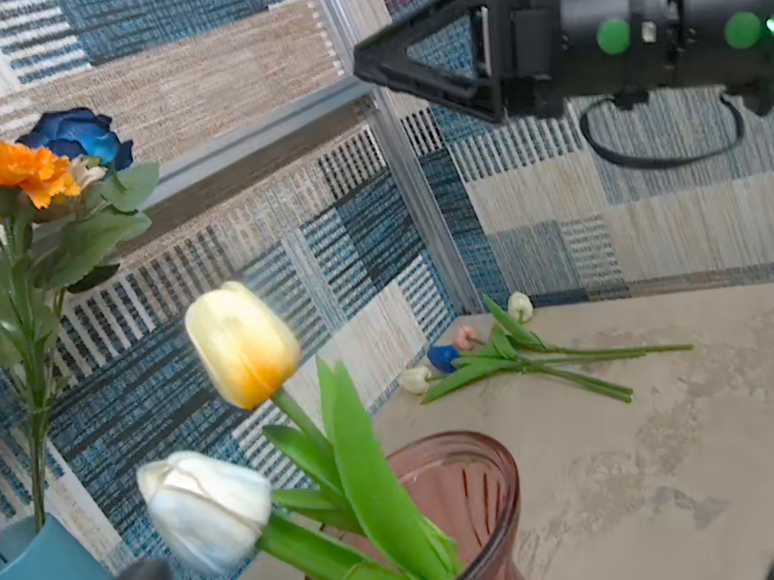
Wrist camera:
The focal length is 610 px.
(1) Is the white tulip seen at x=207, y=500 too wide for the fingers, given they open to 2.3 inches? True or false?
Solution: False
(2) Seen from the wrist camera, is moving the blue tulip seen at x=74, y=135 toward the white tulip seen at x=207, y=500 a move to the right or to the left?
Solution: Right
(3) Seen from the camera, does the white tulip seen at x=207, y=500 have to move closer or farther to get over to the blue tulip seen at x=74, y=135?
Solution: Farther
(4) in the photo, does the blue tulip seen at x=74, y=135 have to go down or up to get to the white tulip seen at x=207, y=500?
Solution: Down
